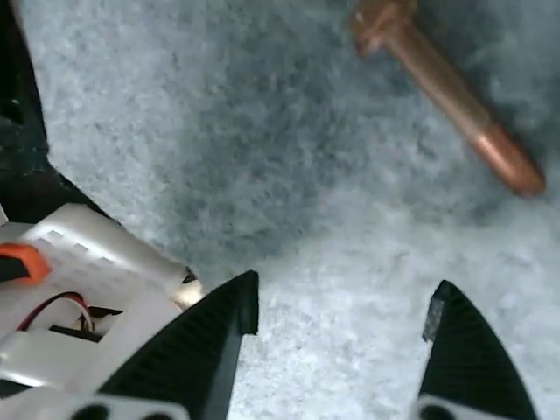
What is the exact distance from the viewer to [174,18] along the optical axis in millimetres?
118

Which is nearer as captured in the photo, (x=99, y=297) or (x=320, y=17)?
(x=320, y=17)

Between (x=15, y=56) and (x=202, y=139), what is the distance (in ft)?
0.232

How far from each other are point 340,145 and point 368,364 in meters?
0.103

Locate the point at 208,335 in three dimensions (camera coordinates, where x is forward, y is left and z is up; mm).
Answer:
(96, 20, -30)

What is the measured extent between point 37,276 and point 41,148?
0.184 ft

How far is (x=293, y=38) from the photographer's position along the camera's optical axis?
0.114m

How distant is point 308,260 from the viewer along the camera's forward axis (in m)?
0.152

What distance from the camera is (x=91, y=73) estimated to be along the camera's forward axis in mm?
133

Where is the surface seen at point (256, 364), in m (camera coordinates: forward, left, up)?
(0.192, 0.016, -0.075)

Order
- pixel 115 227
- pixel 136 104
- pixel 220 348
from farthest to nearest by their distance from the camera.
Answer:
1. pixel 115 227
2. pixel 136 104
3. pixel 220 348

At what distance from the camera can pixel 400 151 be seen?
122mm

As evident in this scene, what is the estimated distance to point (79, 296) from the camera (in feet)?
0.575

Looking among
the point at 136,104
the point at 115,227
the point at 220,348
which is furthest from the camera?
the point at 115,227

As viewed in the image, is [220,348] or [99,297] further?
[99,297]

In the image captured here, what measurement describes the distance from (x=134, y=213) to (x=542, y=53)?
0.479 ft

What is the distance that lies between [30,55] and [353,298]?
0.145 meters

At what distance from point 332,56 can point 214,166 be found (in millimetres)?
55

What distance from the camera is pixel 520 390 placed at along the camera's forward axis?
0.271ft

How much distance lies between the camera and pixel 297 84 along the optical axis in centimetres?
12.0

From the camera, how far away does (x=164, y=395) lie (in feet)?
0.253

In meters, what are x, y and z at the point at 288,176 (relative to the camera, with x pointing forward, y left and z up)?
(0.135, 0.001, 0.012)

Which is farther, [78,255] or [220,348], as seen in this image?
[78,255]
